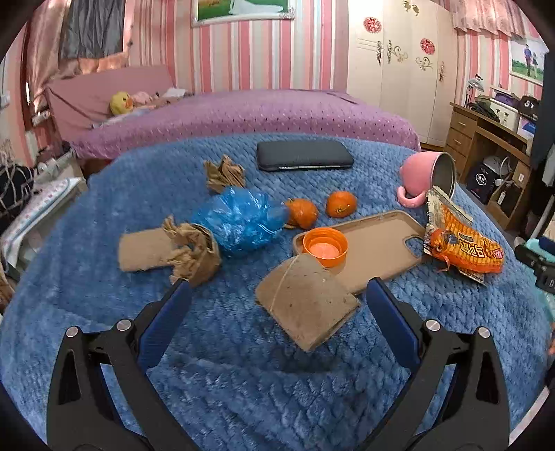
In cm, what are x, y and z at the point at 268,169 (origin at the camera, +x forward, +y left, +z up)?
(31.1, 1.3, 7.6)

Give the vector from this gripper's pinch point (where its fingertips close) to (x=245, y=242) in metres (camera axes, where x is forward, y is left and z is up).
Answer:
(0.036, 0.025, 0.018)

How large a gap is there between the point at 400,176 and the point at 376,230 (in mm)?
134

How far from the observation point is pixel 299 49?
81.81 inches

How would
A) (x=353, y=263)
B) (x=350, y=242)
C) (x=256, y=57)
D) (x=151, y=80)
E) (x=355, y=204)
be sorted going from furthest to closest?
1. (x=256, y=57)
2. (x=151, y=80)
3. (x=355, y=204)
4. (x=350, y=242)
5. (x=353, y=263)

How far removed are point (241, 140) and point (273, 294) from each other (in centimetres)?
33.3

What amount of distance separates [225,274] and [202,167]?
21.0cm

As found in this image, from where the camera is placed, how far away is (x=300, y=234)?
198mm

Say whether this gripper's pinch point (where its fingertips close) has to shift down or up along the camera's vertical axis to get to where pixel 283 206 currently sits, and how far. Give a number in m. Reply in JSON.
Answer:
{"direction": "up", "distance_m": 0.048}

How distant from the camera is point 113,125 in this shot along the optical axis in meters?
0.985

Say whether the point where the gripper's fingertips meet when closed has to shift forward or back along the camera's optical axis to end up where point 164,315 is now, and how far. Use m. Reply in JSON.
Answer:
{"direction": "back", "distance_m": 0.056}

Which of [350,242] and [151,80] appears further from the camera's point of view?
[151,80]

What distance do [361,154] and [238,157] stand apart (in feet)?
0.725

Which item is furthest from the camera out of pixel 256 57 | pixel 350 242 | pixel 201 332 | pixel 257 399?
pixel 256 57

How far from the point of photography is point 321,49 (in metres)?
2.068

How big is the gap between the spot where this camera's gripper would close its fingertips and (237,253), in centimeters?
5.3

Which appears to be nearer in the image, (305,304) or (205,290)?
(305,304)

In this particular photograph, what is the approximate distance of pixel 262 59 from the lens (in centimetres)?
218.5

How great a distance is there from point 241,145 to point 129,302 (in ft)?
1.048

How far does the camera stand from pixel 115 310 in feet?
0.429

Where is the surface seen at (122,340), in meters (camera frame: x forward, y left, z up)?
(0.052, 0.055, -0.042)

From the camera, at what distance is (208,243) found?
156mm

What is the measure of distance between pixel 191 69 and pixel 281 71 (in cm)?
121.9

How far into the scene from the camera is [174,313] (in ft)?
0.274

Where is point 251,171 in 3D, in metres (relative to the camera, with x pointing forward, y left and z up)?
(0.315, 0.040, 0.074)

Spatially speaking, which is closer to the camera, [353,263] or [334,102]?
[353,263]

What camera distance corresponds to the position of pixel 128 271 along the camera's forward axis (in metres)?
0.164
